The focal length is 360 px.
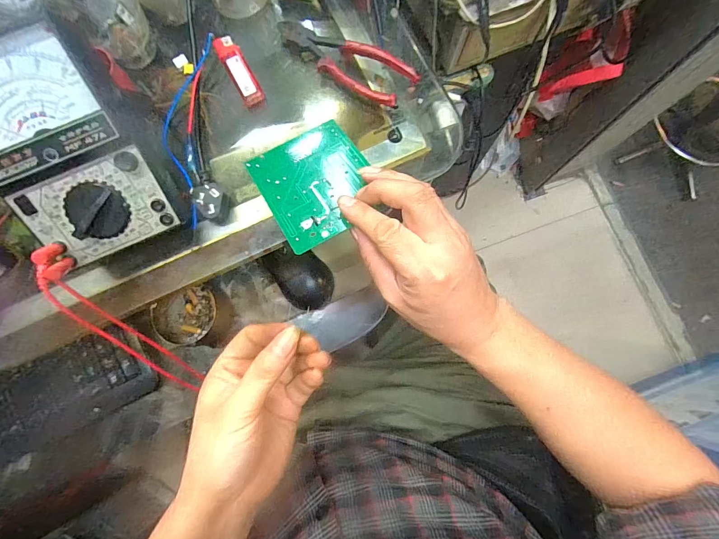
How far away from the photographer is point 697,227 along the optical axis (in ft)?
4.59

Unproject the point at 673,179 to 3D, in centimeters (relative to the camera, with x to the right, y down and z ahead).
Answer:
(123.2, -35.4, 139.6)

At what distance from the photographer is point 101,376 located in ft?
1.40

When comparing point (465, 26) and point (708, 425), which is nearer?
point (465, 26)

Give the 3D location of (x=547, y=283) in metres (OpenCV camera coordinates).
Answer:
(0.648, 0.048, 1.227)

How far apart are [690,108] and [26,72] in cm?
193.4

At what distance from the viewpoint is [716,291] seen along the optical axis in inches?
57.17

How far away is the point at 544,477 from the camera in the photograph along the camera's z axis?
392 mm

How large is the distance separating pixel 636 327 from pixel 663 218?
0.54 metres

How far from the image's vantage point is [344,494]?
33.5cm

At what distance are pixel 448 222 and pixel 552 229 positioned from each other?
1165 mm

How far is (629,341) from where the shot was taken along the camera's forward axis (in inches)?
46.58

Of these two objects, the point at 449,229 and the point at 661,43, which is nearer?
the point at 449,229

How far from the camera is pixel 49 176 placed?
0.28m

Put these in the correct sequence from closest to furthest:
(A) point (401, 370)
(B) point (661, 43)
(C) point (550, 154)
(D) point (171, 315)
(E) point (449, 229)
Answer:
(E) point (449, 229) < (D) point (171, 315) < (A) point (401, 370) < (B) point (661, 43) < (C) point (550, 154)

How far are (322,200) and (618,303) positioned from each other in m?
1.30

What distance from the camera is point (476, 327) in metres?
0.28

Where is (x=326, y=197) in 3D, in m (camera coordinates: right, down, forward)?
(-0.027, -0.060, 0.293)

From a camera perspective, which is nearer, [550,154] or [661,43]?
[661,43]

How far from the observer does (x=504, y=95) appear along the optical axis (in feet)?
1.95

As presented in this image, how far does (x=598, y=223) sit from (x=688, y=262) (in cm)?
52.5

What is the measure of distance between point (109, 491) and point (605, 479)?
99.1 cm

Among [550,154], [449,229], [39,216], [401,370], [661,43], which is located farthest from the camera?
[550,154]
